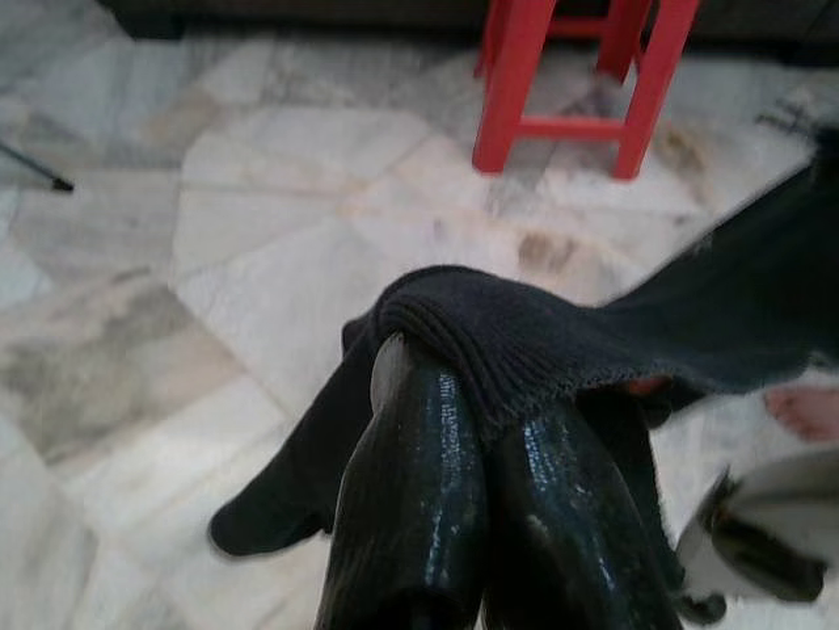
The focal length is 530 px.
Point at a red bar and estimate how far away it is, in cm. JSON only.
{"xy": [574, 127], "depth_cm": 99.2}
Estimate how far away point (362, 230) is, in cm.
97.9
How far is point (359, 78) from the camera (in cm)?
116.8
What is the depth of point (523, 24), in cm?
85.9
